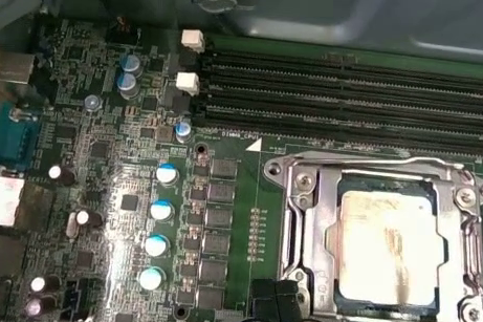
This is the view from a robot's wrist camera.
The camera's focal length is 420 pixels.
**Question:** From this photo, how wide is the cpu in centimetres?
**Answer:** About 4.9 cm, judging by the image.

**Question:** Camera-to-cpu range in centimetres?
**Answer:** 16.7 cm.

